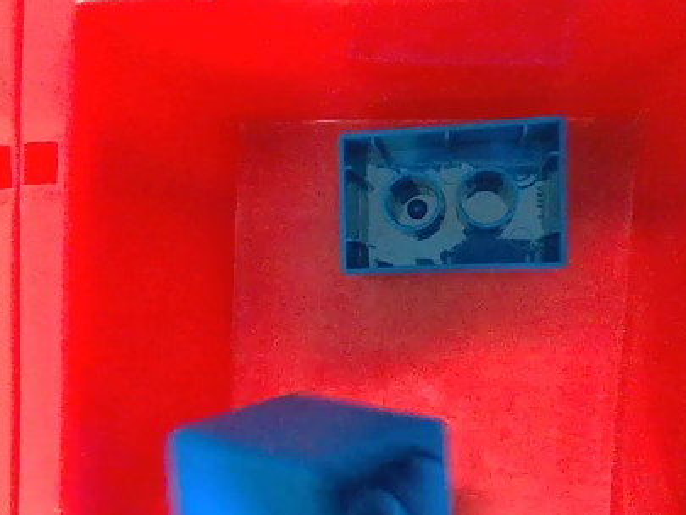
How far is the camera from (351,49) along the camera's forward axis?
4.66 inches

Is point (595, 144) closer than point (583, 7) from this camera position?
No

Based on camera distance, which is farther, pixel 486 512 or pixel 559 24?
pixel 486 512

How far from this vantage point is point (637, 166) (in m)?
0.156

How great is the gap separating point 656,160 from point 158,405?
0.116 metres

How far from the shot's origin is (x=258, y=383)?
0.569ft

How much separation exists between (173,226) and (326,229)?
1.79 inches

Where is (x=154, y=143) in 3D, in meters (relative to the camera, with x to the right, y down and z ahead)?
(-0.037, -0.022, 0.129)

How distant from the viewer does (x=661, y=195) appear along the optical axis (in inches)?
5.51

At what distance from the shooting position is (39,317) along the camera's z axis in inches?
4.05

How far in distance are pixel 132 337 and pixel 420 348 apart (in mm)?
74

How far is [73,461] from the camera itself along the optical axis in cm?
10.3

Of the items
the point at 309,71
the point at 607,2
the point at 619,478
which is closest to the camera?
the point at 607,2

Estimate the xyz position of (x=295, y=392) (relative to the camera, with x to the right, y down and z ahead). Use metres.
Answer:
(-0.013, 0.035, 0.171)

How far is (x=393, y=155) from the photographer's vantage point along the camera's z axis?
0.488 feet

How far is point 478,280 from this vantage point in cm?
16.4

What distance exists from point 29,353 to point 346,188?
7.5 centimetres

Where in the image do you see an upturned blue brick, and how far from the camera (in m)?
[453,195], 0.148 m
